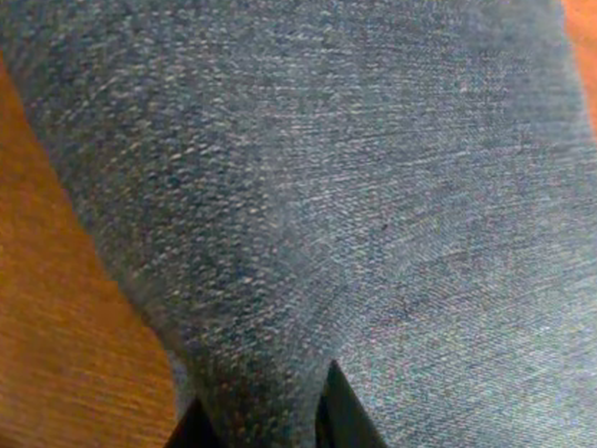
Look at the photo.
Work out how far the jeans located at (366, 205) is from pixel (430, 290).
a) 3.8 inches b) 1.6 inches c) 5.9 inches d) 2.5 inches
b)
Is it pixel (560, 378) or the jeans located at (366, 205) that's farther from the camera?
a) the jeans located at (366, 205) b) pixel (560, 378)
b)
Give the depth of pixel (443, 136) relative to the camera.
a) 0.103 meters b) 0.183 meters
b)
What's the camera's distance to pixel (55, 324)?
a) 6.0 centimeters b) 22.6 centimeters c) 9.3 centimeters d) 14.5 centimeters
d)
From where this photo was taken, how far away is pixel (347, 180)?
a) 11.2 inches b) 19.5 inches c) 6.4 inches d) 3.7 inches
c)
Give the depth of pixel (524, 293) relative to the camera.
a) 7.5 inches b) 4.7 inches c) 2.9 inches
a)
